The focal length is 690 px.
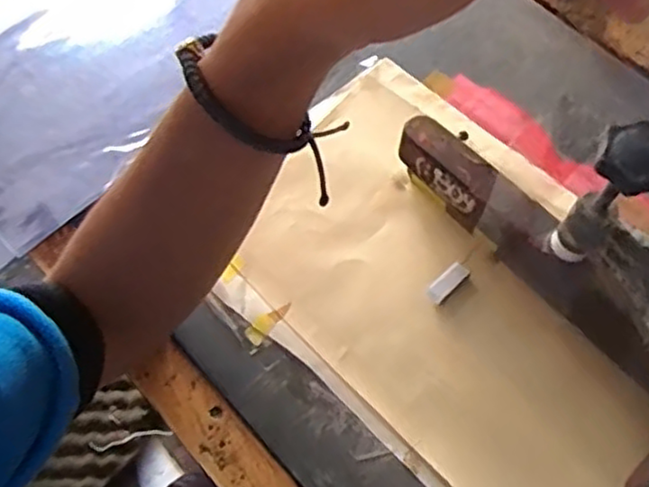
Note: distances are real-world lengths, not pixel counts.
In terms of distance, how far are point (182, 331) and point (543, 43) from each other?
1.171 ft

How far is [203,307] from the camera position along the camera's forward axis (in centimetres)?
44.5

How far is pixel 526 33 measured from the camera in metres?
0.55

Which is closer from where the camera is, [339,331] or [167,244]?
[167,244]

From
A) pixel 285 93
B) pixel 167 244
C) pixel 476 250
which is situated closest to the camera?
pixel 285 93

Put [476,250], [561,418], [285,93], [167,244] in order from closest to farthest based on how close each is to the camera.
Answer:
[285,93]
[167,244]
[561,418]
[476,250]

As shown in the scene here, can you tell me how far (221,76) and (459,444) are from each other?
0.27 metres

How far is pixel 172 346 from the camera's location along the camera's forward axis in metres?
0.44

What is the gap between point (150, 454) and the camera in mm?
1256

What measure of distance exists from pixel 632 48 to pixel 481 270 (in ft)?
0.80

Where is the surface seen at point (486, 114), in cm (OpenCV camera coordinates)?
(12.1, -9.6, 51.3)

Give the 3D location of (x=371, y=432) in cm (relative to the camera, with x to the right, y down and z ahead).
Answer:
(2.8, 11.3, 41.2)

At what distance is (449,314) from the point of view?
1.437 ft

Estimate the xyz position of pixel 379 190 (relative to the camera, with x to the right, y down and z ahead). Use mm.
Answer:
(39, -37, 482)

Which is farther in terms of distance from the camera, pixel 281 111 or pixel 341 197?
pixel 341 197

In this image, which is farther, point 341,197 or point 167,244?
point 341,197

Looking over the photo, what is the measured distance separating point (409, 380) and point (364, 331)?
4.2cm

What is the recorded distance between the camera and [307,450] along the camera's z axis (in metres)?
0.41

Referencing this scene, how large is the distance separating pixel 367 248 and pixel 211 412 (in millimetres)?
146

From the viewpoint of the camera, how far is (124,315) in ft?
1.17

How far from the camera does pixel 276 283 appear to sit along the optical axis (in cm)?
45.6

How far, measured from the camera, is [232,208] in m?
0.32

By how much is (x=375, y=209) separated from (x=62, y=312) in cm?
21.3
